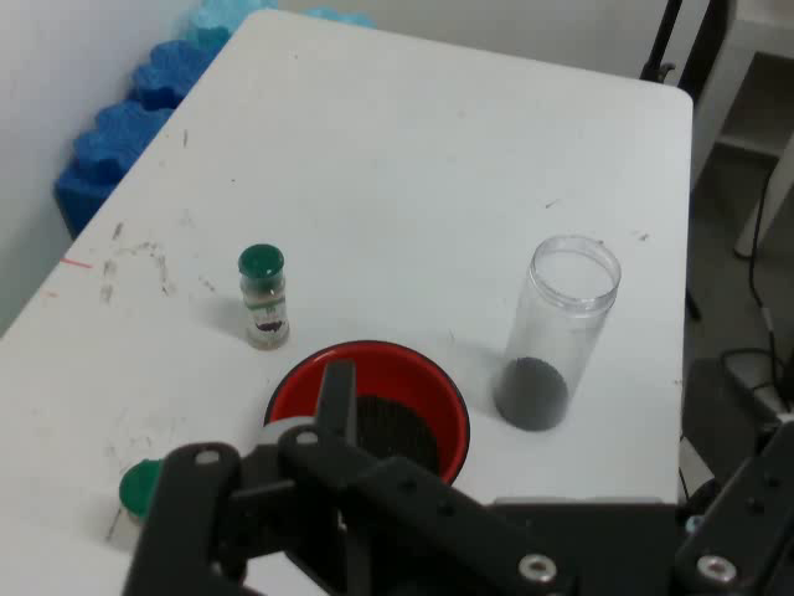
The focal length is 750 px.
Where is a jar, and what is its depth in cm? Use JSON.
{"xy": [261, 263], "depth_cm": 60.2}
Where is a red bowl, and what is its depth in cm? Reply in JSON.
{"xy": [395, 373], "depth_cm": 61.4}
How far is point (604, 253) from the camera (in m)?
0.52
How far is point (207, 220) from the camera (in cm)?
76.9
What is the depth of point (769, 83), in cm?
149.2
